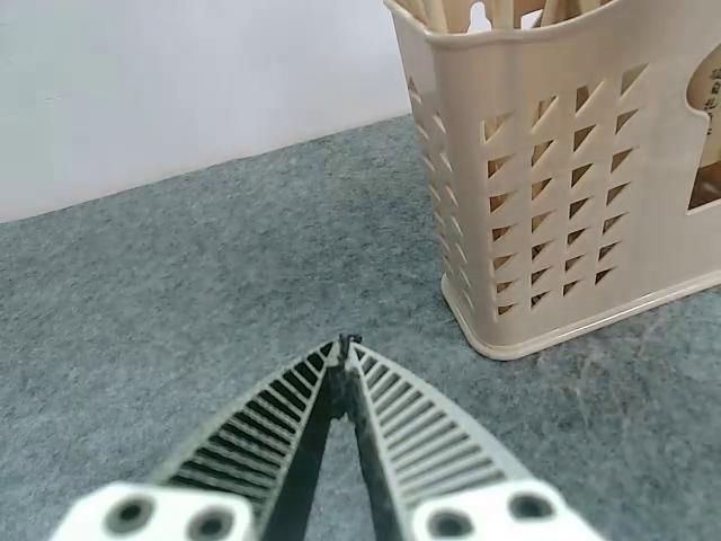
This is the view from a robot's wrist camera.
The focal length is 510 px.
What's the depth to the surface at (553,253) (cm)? 21.0 cm.
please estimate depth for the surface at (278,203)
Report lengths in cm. 40.1 cm.
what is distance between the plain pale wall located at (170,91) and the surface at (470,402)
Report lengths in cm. 35.6 cm.
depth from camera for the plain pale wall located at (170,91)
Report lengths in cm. 43.1 cm.
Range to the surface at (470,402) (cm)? 23.8 cm.
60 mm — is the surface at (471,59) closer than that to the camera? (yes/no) No.
